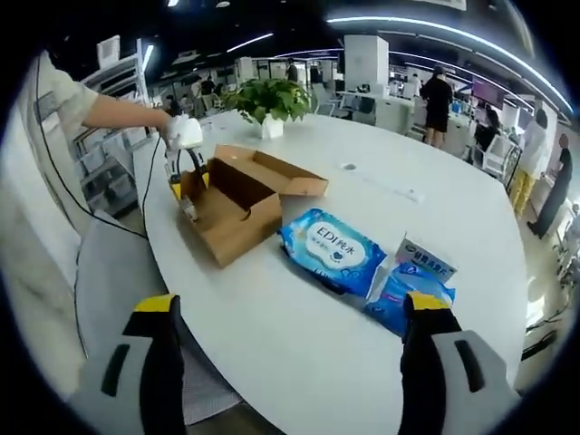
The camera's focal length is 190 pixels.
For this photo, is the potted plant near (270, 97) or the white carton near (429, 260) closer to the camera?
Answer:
the white carton
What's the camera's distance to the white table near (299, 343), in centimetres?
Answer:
around 22.3cm
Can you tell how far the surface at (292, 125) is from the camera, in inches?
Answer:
around 39.6in
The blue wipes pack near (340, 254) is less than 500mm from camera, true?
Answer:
yep
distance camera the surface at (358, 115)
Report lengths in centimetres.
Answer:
around 387.2cm
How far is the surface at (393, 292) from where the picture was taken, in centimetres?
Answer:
around 22.0cm
